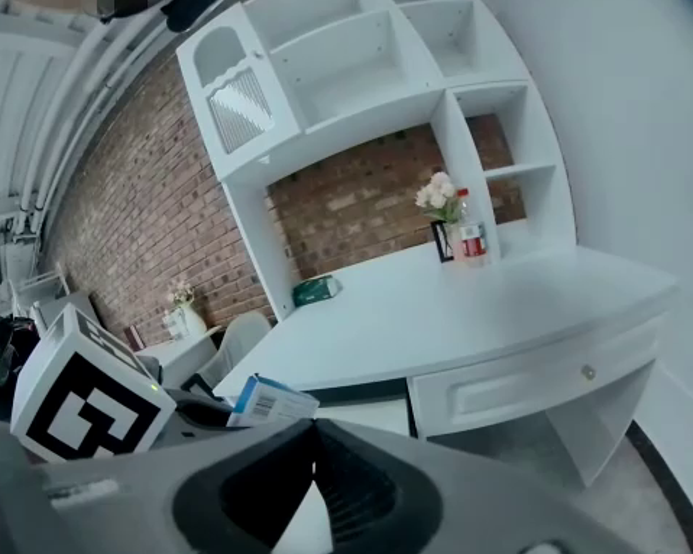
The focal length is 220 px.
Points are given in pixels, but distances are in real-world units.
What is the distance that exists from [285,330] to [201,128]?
73.9 centimetres

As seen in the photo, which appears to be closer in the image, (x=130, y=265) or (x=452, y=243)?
(x=452, y=243)

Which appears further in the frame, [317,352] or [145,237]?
[145,237]

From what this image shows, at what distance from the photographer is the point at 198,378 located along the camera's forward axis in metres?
0.803

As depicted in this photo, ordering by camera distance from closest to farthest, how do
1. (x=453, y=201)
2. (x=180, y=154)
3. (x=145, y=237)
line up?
(x=453, y=201), (x=180, y=154), (x=145, y=237)

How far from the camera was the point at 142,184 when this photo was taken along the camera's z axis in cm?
97.7

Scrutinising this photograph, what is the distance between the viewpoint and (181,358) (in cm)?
79.8

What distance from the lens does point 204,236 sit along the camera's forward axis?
3.346ft

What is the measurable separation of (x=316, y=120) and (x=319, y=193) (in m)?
0.291

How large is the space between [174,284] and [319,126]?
1222 mm

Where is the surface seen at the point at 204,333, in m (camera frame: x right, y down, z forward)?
(-0.793, 0.305, 1.037)

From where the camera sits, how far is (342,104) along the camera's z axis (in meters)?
0.748

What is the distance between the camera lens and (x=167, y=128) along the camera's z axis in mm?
885

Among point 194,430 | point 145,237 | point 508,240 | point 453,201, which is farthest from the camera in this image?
point 145,237

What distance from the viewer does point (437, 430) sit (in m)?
0.318

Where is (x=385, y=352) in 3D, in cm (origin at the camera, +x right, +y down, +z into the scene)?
(6.8, 12.6, 35.6)

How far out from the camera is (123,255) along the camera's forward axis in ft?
3.658

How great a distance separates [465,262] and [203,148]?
1274 millimetres

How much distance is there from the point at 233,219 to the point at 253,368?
2.691 feet

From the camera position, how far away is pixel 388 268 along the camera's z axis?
87.2 cm

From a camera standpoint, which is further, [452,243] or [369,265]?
[369,265]

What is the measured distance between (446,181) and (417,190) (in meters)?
0.221

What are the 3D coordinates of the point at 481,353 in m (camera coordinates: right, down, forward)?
(0.193, 0.103, 0.277)
